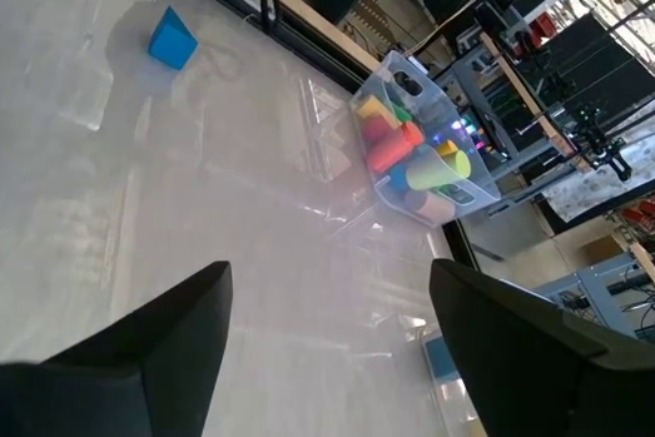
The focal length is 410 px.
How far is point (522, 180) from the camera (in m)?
3.530
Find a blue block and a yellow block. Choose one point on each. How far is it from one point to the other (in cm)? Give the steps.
Blue block: pixel (173, 43), depth ≈ 31.5 cm
Yellow block: pixel (371, 108), depth ≈ 49.9 cm
Difference across the image ≈ 18.9 cm
Depth difference = 49.9 - 31.5 = 18.4 cm
Straight-line distance = √(difference across the image² + depth difference²) = √(18.9² + 18.4²) = 26.4 cm
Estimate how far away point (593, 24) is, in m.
3.369
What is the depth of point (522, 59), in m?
3.456
